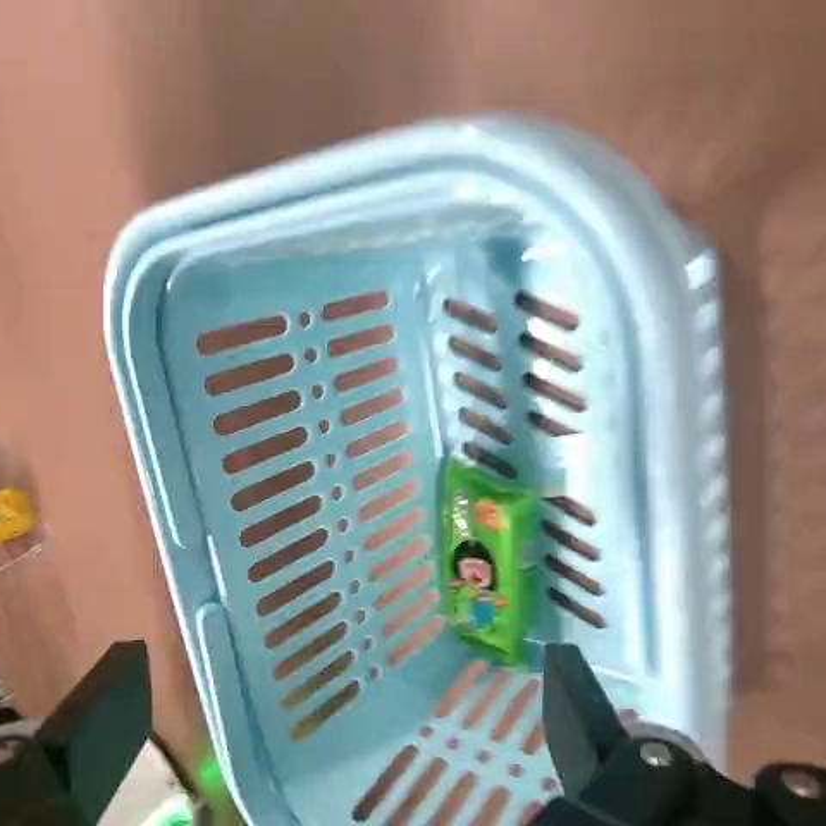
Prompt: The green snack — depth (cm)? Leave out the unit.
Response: 37.1

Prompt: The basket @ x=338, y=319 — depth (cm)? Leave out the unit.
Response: 35.2

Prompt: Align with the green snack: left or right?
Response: right

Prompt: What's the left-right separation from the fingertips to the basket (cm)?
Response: left 1.8

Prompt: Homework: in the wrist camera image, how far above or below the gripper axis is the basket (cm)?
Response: up 8.2

